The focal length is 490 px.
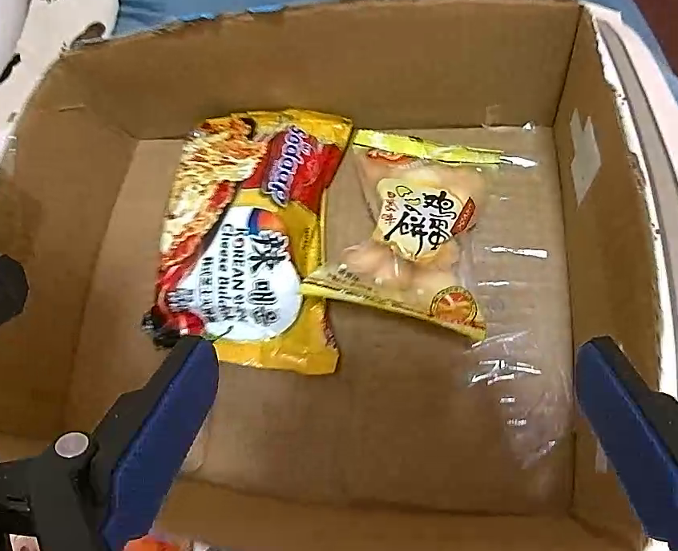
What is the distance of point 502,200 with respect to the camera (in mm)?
252

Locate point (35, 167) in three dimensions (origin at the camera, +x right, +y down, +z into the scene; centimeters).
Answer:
(-18.9, -5.8, 25.8)

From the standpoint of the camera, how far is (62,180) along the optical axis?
0.28 meters

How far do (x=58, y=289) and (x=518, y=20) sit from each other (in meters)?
0.31

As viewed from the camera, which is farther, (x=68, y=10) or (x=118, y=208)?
(x=68, y=10)

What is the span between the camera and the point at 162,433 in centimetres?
8.2

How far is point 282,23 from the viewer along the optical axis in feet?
0.76

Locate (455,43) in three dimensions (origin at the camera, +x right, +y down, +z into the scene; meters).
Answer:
(0.058, -0.116, 0.226)

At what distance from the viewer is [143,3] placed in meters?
1.06

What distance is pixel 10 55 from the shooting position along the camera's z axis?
3.532 feet

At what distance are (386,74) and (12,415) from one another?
292 mm

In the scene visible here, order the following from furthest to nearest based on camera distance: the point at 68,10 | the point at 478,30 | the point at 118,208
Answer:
the point at 68,10 > the point at 118,208 > the point at 478,30

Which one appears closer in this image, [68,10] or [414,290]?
[414,290]

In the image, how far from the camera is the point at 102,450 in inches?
2.85

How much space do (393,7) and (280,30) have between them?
61 mm

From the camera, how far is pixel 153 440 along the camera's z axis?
0.08 meters

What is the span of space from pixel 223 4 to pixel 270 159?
0.88 m

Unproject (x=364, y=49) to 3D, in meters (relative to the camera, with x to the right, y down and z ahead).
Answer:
(0.011, -0.117, 0.239)

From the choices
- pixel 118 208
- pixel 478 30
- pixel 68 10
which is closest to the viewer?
pixel 478 30

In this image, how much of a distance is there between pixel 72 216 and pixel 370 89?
207 millimetres

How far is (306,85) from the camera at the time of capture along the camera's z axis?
269 mm

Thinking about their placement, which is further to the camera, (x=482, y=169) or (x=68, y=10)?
(x=68, y=10)

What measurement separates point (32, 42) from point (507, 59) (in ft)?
4.26
